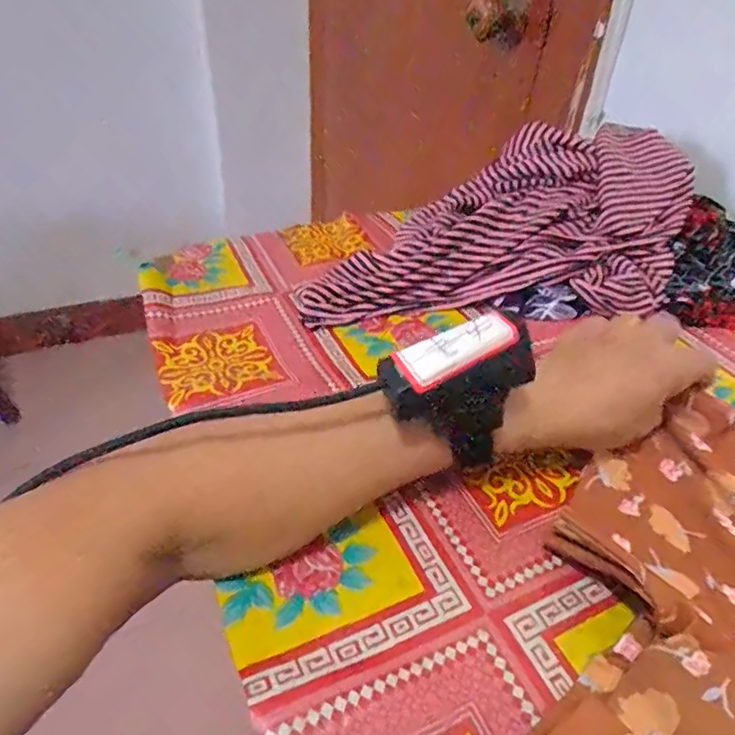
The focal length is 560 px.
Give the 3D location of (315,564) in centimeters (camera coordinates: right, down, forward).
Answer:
(-2.7, 10.1, 28.5)

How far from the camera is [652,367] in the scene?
0.325 meters

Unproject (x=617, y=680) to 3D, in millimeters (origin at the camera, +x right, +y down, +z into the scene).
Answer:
(108, 136, 242)

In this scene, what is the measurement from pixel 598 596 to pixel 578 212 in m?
0.326

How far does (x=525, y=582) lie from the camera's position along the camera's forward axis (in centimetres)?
28.3

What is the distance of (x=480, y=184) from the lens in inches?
20.21

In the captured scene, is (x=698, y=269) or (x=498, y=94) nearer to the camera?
(x=698, y=269)

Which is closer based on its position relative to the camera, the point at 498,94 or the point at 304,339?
the point at 304,339

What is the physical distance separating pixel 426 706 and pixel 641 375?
0.210 meters

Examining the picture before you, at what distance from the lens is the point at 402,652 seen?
0.833 feet

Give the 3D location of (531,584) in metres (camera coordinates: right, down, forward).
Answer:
(0.083, 0.110, 0.283)

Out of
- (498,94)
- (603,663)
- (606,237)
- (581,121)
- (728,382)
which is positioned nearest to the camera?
(603,663)

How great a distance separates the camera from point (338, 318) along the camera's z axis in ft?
1.466

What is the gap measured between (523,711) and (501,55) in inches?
30.08

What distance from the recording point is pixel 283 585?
0.277 meters

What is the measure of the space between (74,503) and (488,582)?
19.7cm

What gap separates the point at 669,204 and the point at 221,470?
45.3cm

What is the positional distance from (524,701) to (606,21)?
665 millimetres

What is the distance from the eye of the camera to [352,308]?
452 millimetres

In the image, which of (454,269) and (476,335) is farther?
(454,269)

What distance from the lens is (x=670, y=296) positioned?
0.463 metres

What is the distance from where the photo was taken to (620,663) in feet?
0.809

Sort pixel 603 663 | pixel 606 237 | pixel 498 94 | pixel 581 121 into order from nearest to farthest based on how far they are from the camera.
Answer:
1. pixel 603 663
2. pixel 606 237
3. pixel 581 121
4. pixel 498 94
